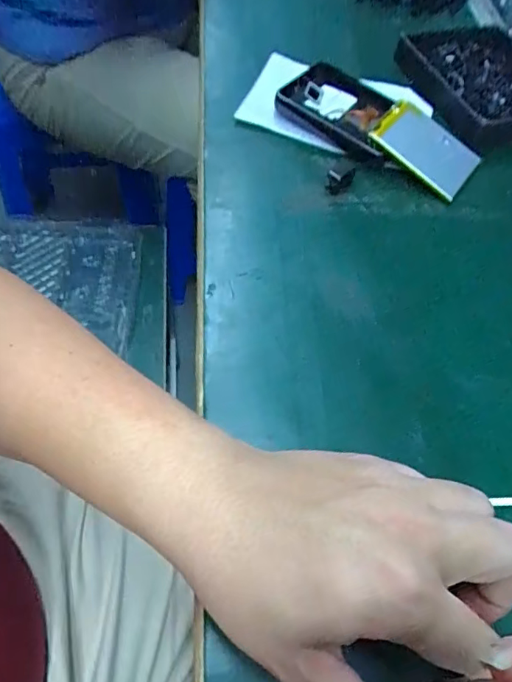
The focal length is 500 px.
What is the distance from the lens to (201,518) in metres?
0.190

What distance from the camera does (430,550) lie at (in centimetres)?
18.0

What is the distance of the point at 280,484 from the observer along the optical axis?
204 mm

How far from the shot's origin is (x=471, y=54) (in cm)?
48.2

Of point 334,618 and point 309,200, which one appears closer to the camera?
point 334,618

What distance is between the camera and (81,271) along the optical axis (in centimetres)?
72.7

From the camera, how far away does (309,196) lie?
0.366 m

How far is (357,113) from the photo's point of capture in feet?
1.377

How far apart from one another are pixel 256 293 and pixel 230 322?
0.090 feet

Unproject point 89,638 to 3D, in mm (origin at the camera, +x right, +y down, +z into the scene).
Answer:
(-124, 222, 369)

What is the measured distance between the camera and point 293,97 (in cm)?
42.0

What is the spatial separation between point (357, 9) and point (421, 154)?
309 mm

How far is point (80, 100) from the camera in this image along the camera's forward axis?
0.733 metres

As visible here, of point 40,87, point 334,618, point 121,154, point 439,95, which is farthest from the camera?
point 121,154

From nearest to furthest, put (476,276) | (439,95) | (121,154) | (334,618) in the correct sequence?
(334,618) < (476,276) < (439,95) < (121,154)

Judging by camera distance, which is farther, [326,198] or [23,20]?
[23,20]

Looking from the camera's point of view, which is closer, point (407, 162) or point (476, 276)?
point (476, 276)

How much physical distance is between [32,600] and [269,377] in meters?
0.223

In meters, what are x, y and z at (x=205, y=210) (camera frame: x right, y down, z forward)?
(-0.036, -0.093, 0.355)

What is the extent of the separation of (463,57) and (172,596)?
22.13 inches

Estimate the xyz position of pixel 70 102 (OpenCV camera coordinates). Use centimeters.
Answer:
(-27.9, -35.8, 74.7)

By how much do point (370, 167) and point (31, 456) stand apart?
31.1 cm

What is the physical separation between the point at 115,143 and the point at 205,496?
0.776 m
